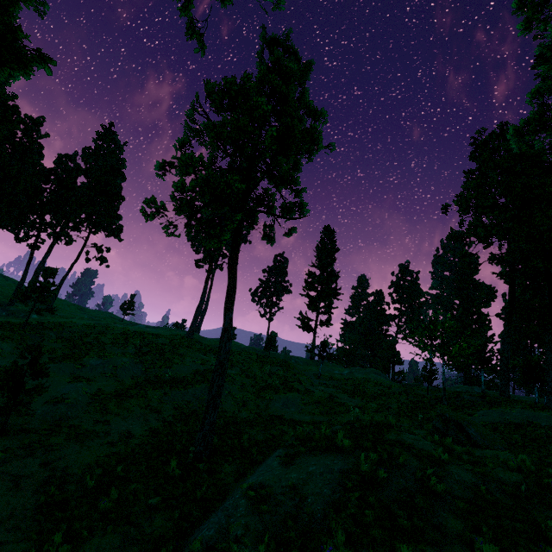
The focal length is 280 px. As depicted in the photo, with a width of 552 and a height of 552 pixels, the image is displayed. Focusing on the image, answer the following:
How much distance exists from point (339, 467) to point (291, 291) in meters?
53.7

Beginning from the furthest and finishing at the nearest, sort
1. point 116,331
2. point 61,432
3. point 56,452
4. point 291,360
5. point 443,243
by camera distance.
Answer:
point 443,243 > point 291,360 > point 116,331 > point 61,432 > point 56,452

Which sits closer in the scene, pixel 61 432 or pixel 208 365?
pixel 61 432

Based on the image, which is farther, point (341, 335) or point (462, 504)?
point (341, 335)

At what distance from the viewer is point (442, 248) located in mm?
75000

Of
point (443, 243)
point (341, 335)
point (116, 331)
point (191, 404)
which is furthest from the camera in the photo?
point (443, 243)

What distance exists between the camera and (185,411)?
17.5 meters

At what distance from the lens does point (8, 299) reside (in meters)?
47.2

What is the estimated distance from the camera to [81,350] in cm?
2458

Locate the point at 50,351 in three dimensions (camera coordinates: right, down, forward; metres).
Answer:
(-18.71, 6.26, 22.89)

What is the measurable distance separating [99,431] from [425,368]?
29.0 m

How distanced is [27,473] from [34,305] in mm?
22454

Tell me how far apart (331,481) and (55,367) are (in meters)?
20.9

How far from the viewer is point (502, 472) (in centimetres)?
796

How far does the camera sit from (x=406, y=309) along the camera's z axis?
60438 mm

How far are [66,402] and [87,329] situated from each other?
762 inches

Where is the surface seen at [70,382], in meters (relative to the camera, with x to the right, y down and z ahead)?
(-12.75, 6.60, 17.11)

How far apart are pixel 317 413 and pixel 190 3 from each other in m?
21.7

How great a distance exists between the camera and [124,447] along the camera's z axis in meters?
11.6

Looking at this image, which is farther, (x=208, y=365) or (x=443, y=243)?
(x=443, y=243)

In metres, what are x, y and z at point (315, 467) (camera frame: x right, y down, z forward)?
(1.06, 5.20, 7.48)

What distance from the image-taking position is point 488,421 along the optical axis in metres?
18.5

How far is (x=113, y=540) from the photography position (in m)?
6.68
